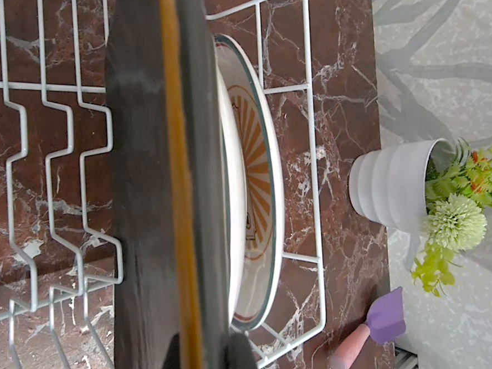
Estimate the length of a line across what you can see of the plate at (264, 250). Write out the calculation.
True span ≈ 14.6 cm
Opposite edges: (245, 54), (261, 322)
Apparent span = sqrt((261 - 245)^2 + (322 - 54)^2) = 268 px
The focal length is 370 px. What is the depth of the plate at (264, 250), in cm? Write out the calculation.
Depth = focal length * true span / apparent span = 370 * 14.6 / 268 = 20.2 cm
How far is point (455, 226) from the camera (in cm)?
43.4
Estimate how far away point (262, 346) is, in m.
0.442
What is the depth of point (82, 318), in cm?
31.1
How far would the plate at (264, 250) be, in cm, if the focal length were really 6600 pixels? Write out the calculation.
Depth = focal length * true span / apparent span = 6600 * 14.6 / 268 = 359.6 cm
